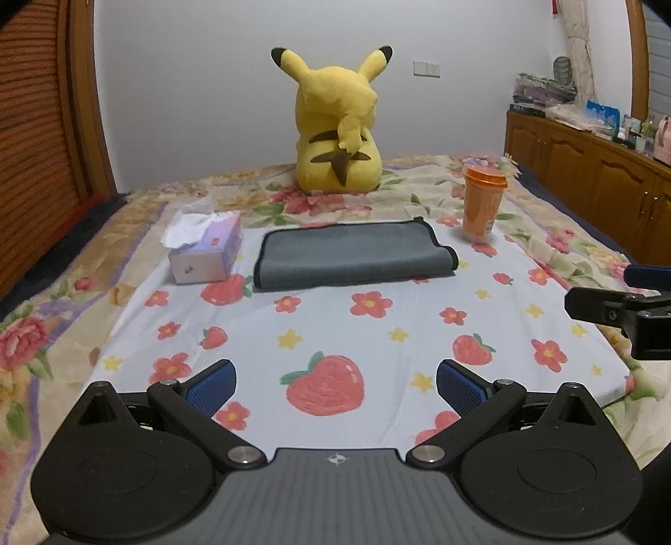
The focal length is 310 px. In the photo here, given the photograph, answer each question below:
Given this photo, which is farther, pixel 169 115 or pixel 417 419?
pixel 169 115

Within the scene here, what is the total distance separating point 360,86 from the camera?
0.648 meters

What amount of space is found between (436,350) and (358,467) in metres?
0.297

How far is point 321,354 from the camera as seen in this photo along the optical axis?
333mm

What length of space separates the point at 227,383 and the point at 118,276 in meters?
0.522

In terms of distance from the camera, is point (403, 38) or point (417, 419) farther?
point (403, 38)

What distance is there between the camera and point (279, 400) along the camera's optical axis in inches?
11.19

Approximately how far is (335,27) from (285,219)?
138.7cm

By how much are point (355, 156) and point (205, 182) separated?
53.6 cm

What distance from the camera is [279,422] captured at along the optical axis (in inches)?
10.37

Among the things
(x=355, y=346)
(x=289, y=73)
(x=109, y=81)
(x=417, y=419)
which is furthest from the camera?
(x=109, y=81)

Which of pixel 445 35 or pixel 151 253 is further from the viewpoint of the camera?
pixel 445 35

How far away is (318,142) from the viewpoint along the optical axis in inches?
29.16

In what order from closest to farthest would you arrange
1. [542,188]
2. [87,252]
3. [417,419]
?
1. [417,419]
2. [87,252]
3. [542,188]

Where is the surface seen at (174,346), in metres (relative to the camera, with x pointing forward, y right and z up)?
(0.340, -0.201, -0.068)

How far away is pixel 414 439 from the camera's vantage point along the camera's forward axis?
246 millimetres

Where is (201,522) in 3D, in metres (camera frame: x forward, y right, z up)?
(0.038, -0.023, -0.039)

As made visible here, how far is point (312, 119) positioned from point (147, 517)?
0.842m

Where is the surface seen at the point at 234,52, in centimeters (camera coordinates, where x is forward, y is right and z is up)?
(125.1, -56.5, 128.8)

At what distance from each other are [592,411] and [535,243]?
0.630 m

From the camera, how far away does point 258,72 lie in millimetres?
1350

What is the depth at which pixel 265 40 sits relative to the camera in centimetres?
124.2

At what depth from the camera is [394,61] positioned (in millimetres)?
1396
